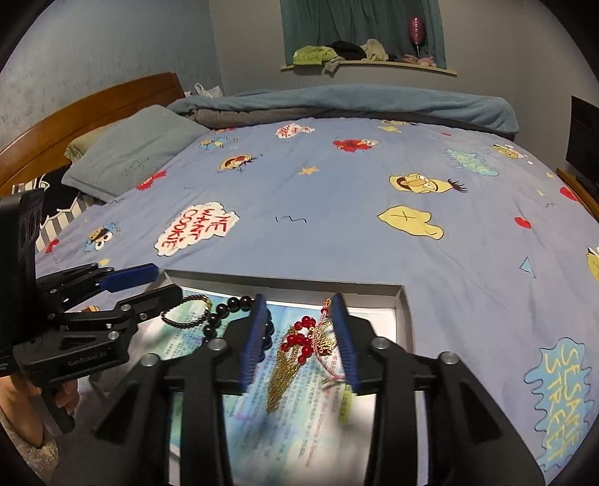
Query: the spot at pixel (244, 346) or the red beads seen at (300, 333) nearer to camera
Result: spot at pixel (244, 346)
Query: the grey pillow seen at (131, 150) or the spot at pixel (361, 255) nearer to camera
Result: spot at pixel (361, 255)
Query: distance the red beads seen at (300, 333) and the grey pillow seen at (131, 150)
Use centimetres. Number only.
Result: 96.0
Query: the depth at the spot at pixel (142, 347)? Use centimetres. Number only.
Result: 21.1
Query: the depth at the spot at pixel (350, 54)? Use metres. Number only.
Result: 1.491
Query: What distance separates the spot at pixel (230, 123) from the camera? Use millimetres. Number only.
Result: 1002
